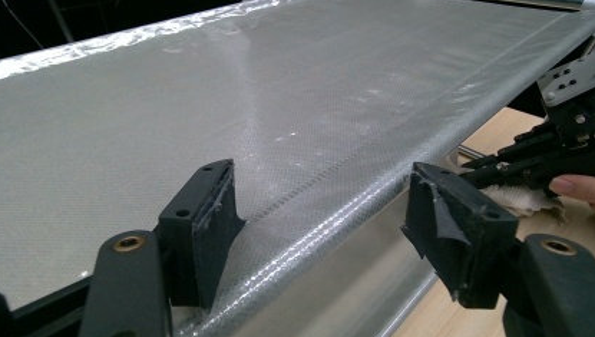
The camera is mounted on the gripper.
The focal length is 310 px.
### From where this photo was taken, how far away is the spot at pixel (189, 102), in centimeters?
Its depth is about 23.1cm.

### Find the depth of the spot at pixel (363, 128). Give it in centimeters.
Maybe 19.4cm.

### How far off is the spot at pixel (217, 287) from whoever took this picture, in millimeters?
Estimated at 82mm.

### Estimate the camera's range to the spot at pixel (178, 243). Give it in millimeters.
Approximately 71mm.

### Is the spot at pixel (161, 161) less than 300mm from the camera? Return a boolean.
true

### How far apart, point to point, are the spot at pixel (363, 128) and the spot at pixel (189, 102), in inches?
The distance is about 5.1in.

